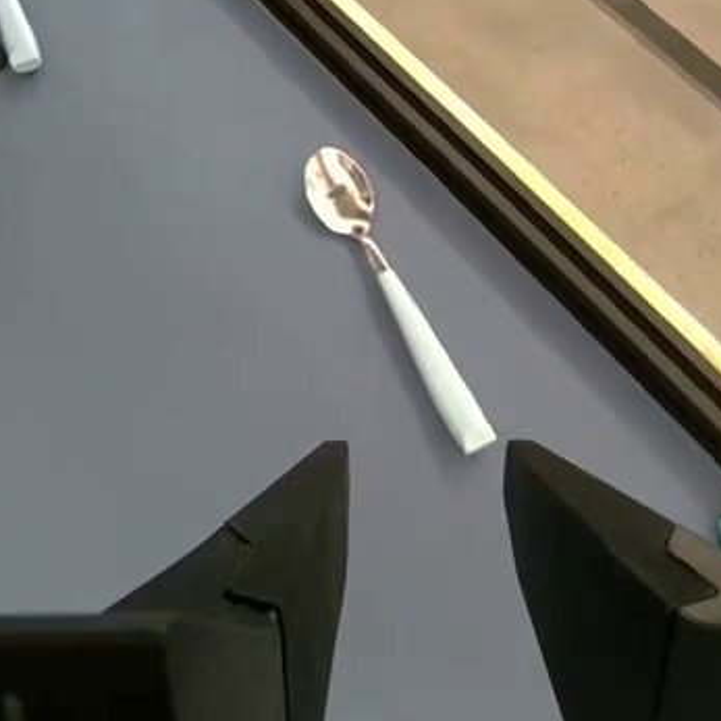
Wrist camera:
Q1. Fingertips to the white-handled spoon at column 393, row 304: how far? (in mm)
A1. 191

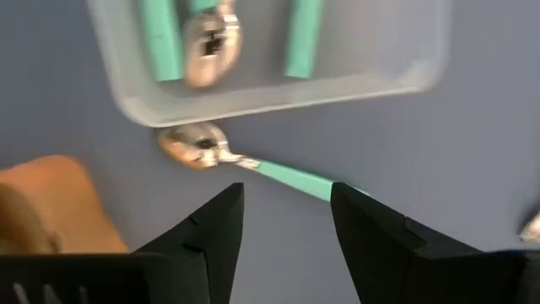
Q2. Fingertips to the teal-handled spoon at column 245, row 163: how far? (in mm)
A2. 119

